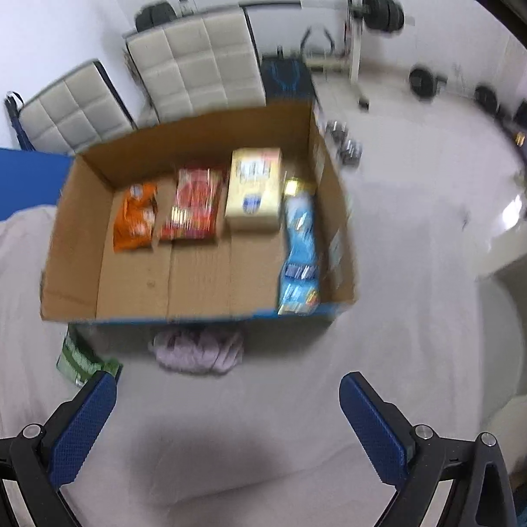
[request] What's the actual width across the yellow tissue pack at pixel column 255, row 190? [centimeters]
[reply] Roughly 6.3 centimeters
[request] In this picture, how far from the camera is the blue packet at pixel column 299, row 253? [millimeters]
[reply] Roughly 294 millimeters
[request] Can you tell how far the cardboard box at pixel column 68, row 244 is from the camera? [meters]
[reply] Roughly 0.307 meters
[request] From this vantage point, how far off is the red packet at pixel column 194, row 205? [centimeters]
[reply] Roughly 33.7 centimeters
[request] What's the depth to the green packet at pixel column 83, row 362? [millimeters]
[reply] Roughly 312 millimeters
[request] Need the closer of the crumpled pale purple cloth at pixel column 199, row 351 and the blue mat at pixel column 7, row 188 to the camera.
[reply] The crumpled pale purple cloth
